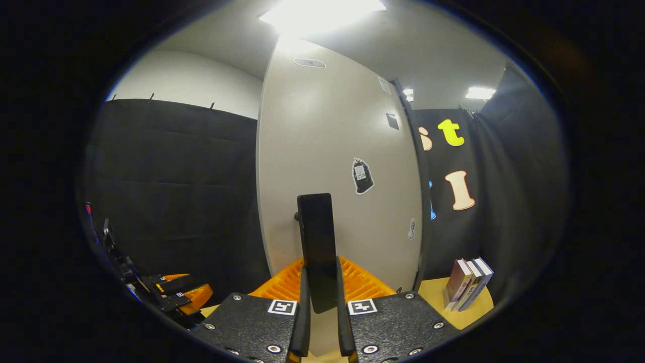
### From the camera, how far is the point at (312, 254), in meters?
0.126

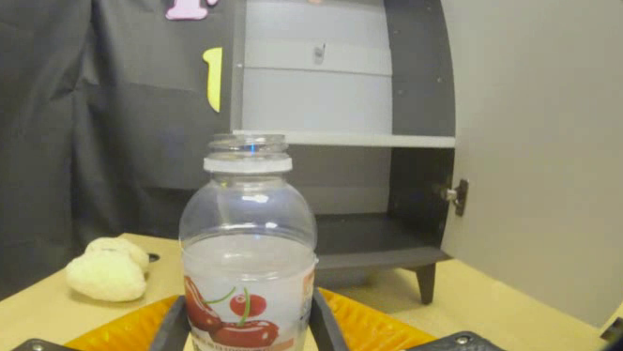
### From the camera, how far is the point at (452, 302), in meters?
0.492

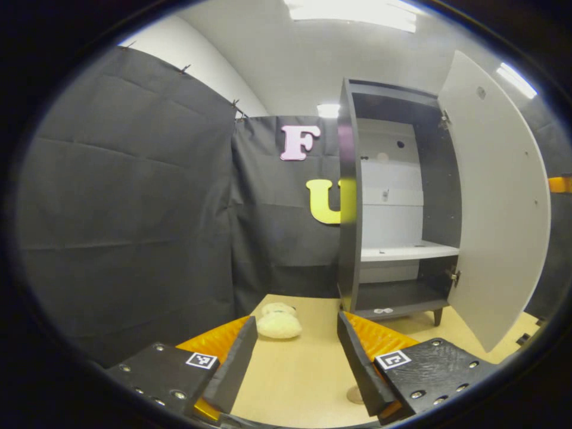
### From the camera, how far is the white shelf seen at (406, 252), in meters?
0.469

